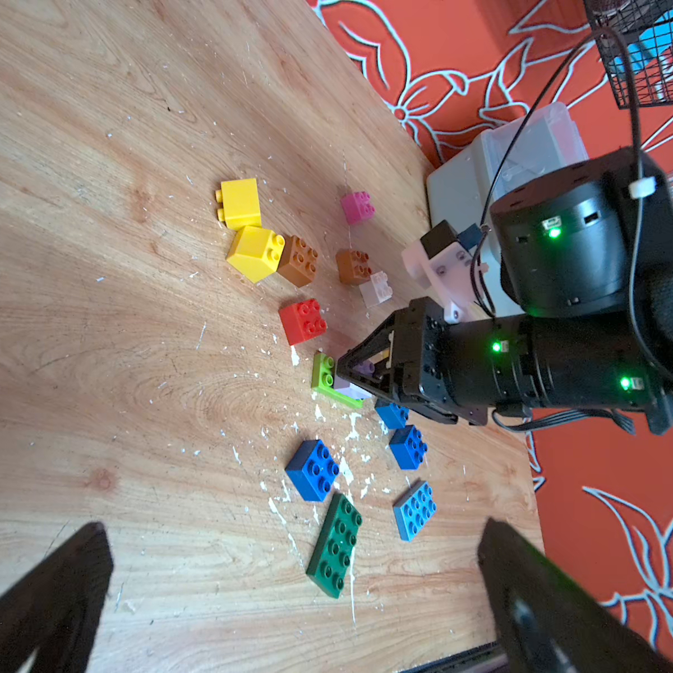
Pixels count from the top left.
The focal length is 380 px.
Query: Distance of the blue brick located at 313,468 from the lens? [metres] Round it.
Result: 0.30 m.
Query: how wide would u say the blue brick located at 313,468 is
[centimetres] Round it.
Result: 4 cm.
